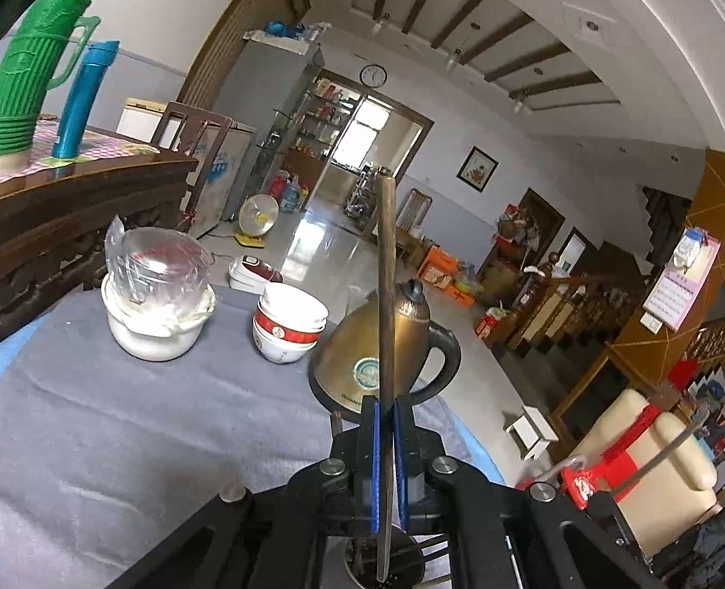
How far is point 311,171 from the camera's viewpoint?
13.559 ft

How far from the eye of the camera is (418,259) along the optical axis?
436.6 cm

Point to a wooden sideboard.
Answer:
[45, 210]

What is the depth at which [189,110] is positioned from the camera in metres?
1.152

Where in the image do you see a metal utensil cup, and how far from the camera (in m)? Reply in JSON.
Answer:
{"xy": [386, 587], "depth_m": 0.176}

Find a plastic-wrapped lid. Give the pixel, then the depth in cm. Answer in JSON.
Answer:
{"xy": [156, 298], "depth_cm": 33.3}

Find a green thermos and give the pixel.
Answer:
(29,71)

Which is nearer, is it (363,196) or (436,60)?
(436,60)

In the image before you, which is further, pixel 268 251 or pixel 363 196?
pixel 363 196

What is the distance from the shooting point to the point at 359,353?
45.3cm

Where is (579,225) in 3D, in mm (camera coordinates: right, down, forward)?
(3836, -1326, 4636)

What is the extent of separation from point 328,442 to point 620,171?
5.073 meters

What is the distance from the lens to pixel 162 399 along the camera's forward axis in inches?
13.33

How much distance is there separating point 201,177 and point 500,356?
115.22 inches

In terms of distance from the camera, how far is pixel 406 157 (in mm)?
4208

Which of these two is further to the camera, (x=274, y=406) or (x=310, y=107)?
(x=310, y=107)

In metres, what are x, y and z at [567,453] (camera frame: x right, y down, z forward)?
(1.332, 1.014, 1.558)

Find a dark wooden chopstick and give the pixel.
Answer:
(386,288)

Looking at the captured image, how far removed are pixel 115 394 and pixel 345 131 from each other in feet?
14.789

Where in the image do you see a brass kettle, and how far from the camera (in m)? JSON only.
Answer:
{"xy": [365, 360], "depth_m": 0.447}

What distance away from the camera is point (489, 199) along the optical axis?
14.650 ft

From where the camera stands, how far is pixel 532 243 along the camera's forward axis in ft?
15.646

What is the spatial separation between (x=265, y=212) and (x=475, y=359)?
7.113 ft
